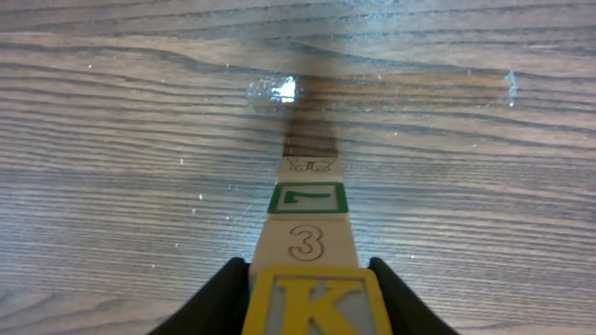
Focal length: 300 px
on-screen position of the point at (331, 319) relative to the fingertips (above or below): Below.
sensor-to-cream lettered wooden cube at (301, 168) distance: 14.8 centimetres.
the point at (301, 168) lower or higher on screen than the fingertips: Higher.
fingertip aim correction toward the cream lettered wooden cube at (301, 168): Right 0.2 centimetres, then up 0.6 centimetres.
